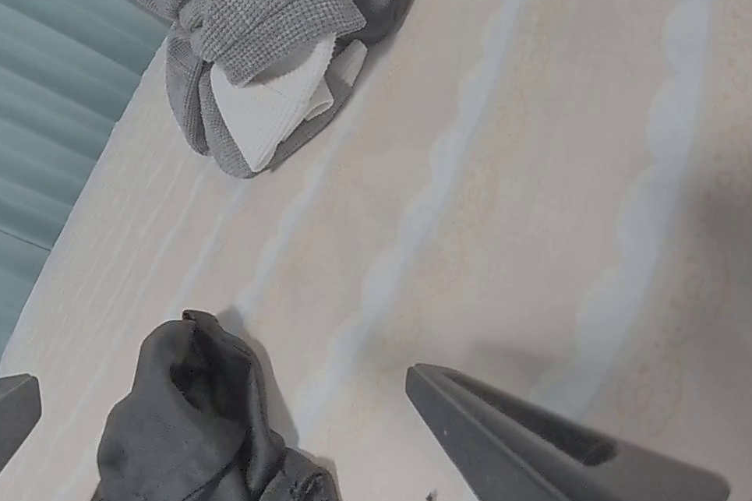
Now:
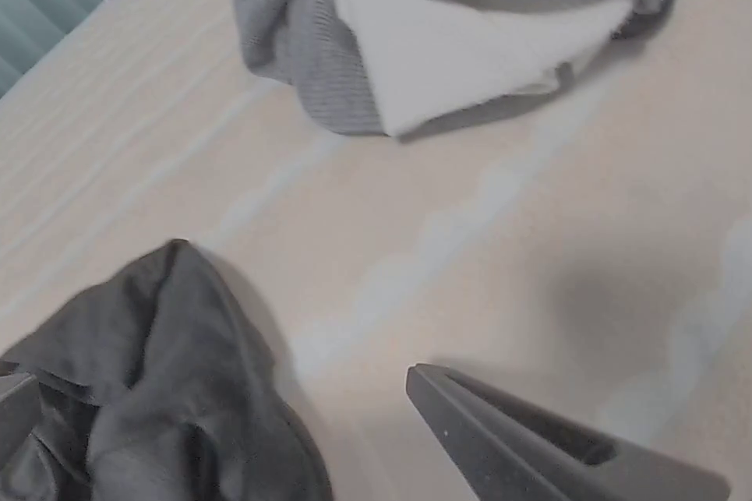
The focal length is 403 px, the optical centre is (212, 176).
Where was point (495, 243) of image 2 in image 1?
[312, 212]
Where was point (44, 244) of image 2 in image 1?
[112, 320]
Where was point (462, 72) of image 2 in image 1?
[271, 123]
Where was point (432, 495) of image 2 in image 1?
[296, 360]
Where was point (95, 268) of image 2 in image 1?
[144, 323]
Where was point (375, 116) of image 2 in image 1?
[247, 165]
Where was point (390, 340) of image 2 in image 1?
[271, 286]
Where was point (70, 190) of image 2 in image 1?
[120, 278]
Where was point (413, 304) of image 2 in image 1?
[279, 263]
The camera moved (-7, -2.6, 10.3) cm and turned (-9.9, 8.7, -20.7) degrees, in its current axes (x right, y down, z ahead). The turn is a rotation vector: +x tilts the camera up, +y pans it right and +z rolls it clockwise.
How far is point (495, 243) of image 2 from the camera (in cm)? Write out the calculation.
Match in image 1: (312, 212)
Lens distortion: too large to triangulate
Depth: about 10.9 cm
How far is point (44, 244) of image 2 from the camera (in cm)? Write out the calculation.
Match in image 1: (112, 320)
Lens distortion: too large to triangulate
Depth: about 28.8 cm
